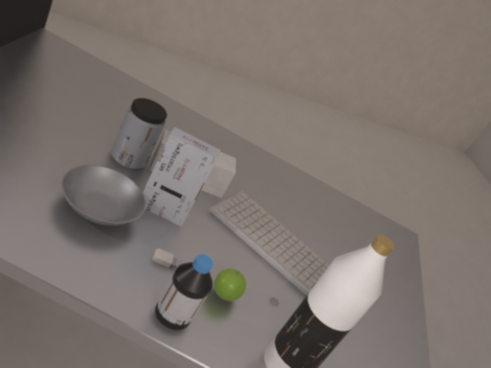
From the lens, the plug located at <165, 258> is about 105.9 centimeters away.
The range from the camera to point <178, 164> is 109.6 centimeters.
Between the bottle located at <331, 308> and the bowl located at <103, 195>, the nearer to the camera turns out to be the bottle.
The bowl located at <103, 195> and the bottle located at <331, 308> are 51.0 centimeters apart.
The jar located at <139, 133> has a depth from the camera of 118.7 centimeters.
The camera is separated from point <190, 308> by 92.7 centimeters.
distance from the plug located at <165, 258> to the jar located at <139, 133> is roughly 28.3 centimeters
Relative to point <292, 348>, point <173, 205> is further back by 20.9 centimeters.
